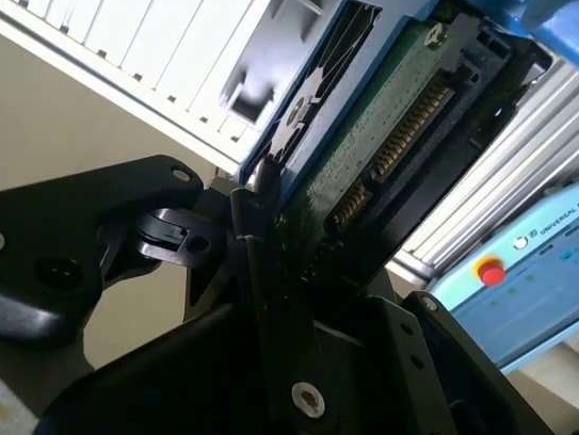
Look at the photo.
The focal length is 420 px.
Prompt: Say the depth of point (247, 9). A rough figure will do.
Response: approx. 41 cm

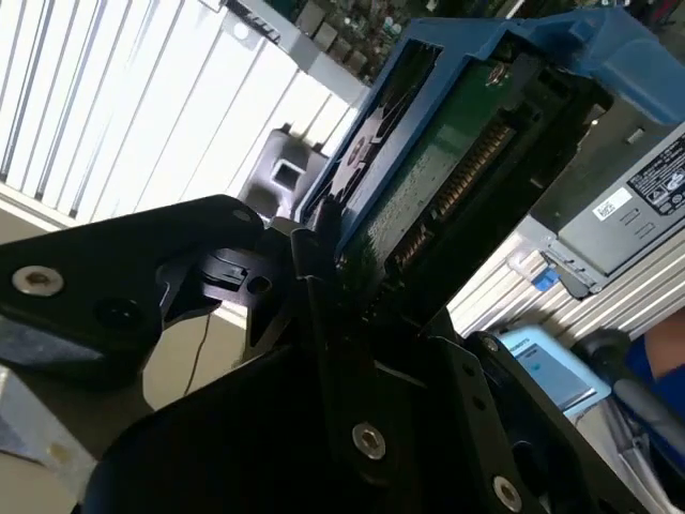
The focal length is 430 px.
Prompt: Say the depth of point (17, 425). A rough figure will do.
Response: approx. 6 cm

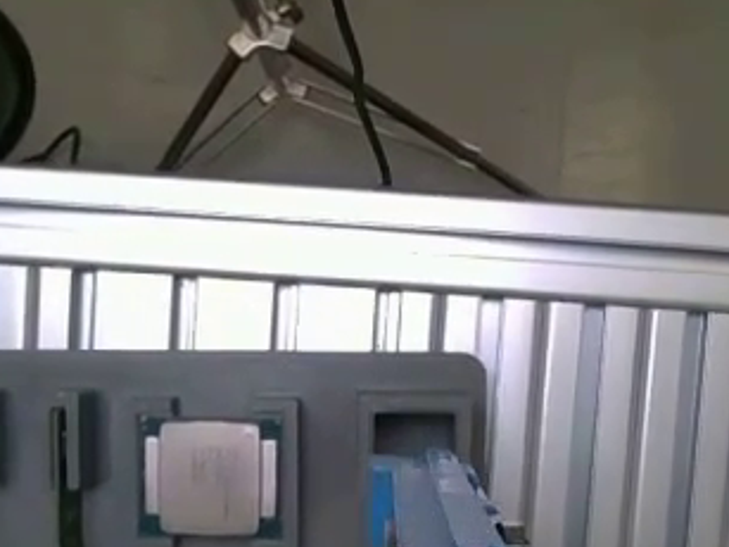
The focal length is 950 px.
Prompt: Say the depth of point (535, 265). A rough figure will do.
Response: approx. 37 cm

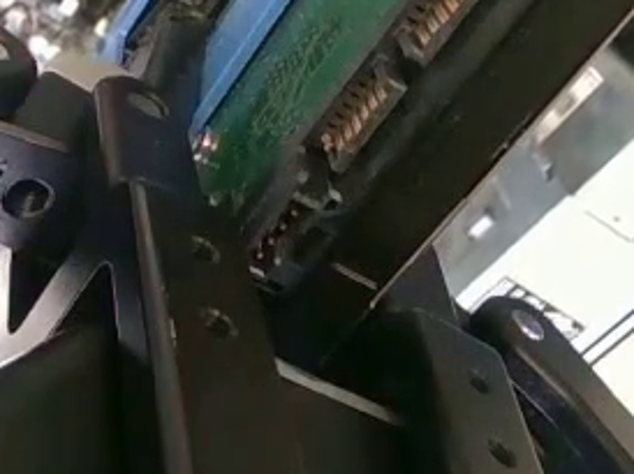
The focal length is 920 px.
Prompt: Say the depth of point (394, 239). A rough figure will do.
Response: approx. 11 cm

